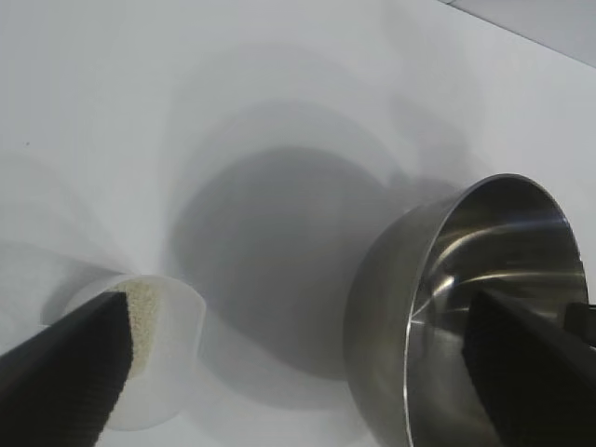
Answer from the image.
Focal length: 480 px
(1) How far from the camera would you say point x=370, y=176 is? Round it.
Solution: Approximately 0.42 m.
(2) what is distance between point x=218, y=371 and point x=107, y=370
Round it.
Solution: I get 0.23 m.
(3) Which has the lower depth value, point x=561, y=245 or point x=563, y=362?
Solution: Going with point x=563, y=362.
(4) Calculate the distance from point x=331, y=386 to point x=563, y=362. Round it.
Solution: That's roughly 0.31 m.
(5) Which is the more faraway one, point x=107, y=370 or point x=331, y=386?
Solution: Point x=331, y=386, it's more distant.
